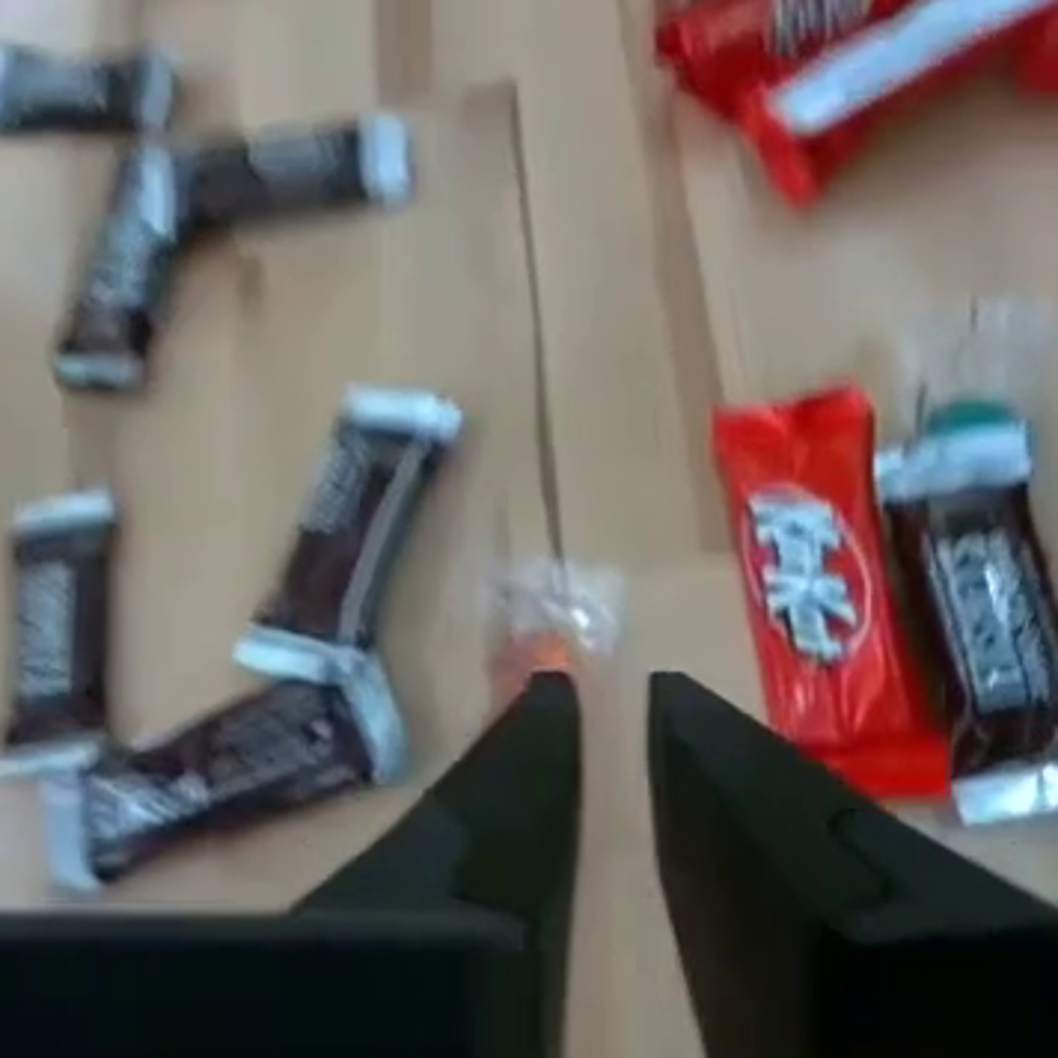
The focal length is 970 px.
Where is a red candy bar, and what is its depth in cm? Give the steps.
Location: (797, 444)
Edge pixels: (754, 620), (887, 591)
Size in pixels = sqrt((887 - 754)**2 + (620 - 591)**2) = 136 px
True size ~ 2.8 cm
Depth = focal length * true size / size in pixels = 970 * 2.8 / 136 = 20.0 cm
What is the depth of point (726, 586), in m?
0.222
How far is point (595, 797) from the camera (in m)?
0.212
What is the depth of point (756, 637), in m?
0.213
